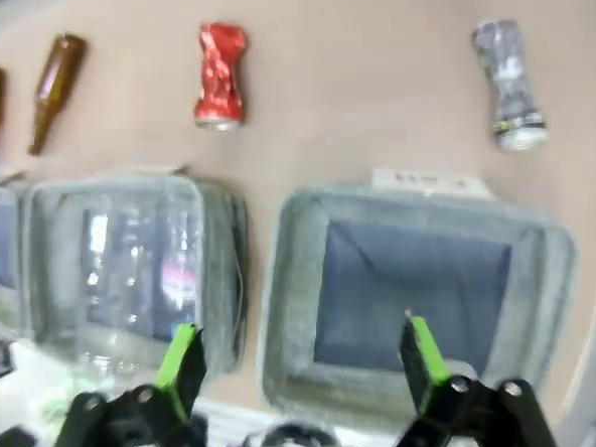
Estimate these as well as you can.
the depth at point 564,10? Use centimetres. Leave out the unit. 30.4
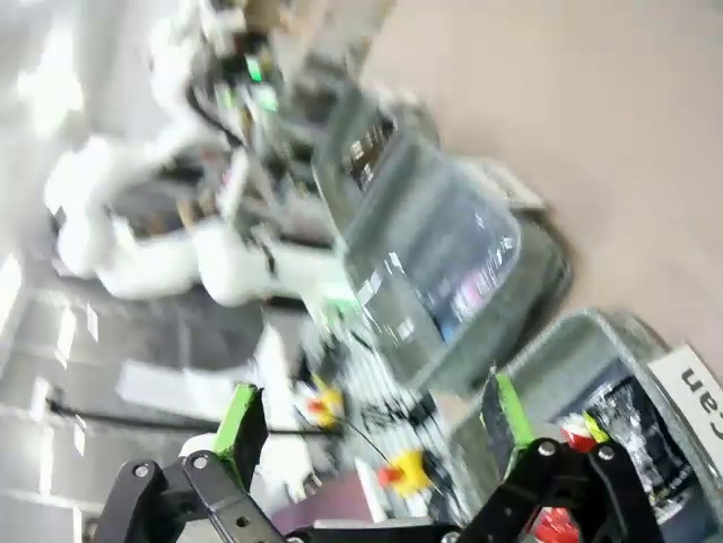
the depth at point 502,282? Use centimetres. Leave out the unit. 35.5
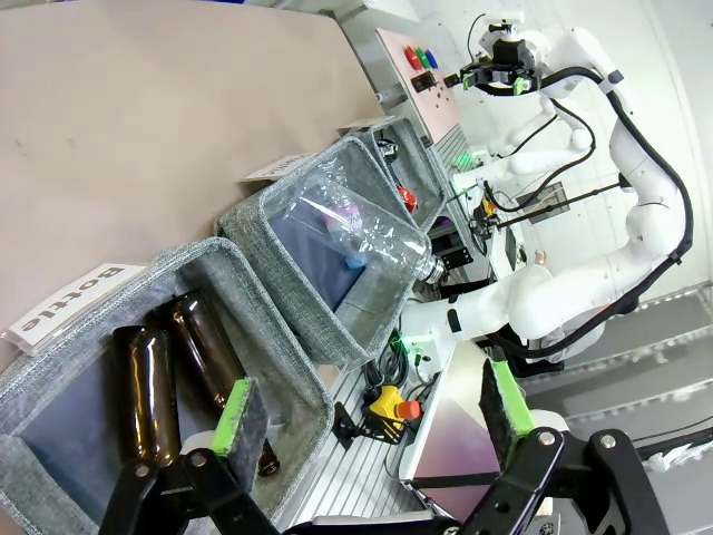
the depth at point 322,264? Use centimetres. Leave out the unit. 59.2
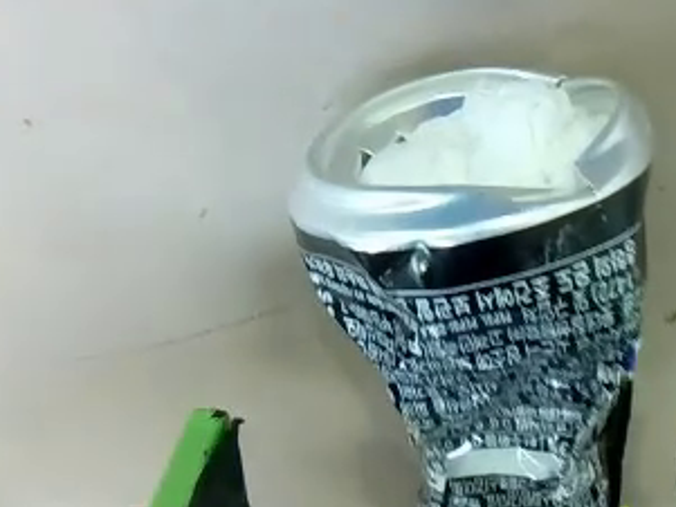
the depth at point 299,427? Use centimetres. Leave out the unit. 18.8
